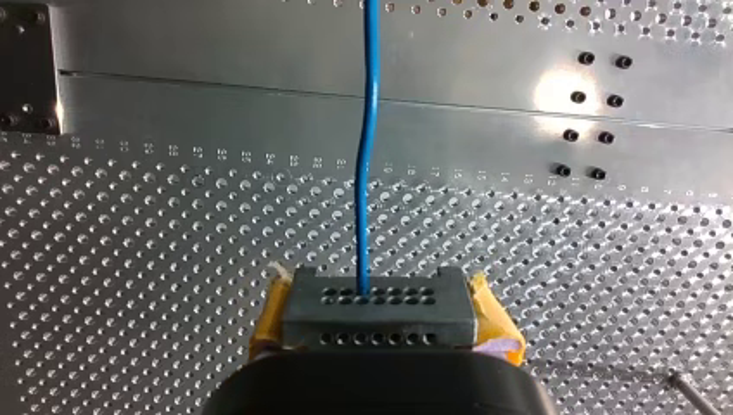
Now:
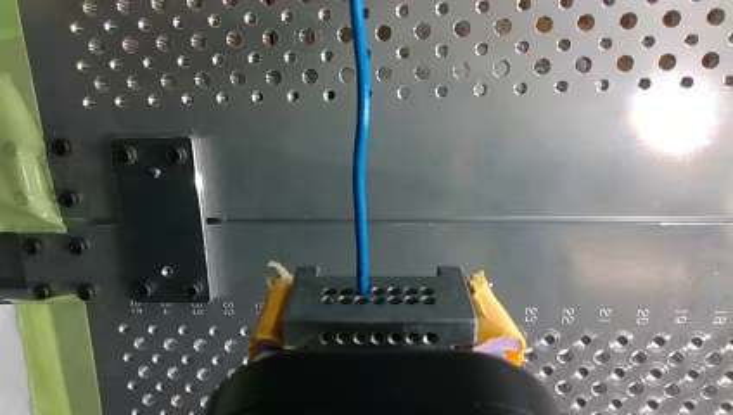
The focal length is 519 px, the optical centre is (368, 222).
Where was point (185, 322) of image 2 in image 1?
[41, 150]
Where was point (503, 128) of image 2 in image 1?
[276, 24]
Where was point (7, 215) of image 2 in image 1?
out of view
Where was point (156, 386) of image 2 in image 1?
[17, 200]
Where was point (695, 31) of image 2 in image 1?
out of view
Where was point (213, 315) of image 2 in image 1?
[63, 146]
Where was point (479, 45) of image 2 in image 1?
out of view
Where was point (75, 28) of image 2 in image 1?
out of view
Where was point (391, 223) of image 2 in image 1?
[198, 86]
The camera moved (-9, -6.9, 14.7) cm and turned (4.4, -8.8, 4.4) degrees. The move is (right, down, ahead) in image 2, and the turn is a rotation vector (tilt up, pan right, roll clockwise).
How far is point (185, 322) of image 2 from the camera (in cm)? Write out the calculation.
In image 1: (41, 150)
Lens distortion: small
Corrected for the turn = (41, 150) rotated by (-4.4, 8.8, -4.4) degrees = (142, 215)
Disparity in y = 215 - 322 = -107 px
Pixels from centre = 215 - 222 = -7 px
Depth = (focal length × move down - pixels from centre × move ahead) / disparity = (519 × (-6.9) - (-7) × 14.7) / (-107) = (-3581.1 - (-102.9)) / (-107) = -3478.2 / (-107) = 32.5 cm
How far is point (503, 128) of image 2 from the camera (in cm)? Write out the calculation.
In image 1: (276, 24)
Lens distortion: small
Corrected for the turn = (276, 24) rotated by (-4.4, 8.8, -4.4) degrees = (345, 76)
Disparity in x = 345 - 503 = -158 px
Pixels from centre = 345 - 368 = -23 px
Depth = (focal length × move right - pixels from centre × move ahead) / disparity = (519 × (-9) - (-23) × 14.7) / (-158) = (-4671 - (-338.1)) / (-158) = -4332.9 / (-158) = 27.4 cm
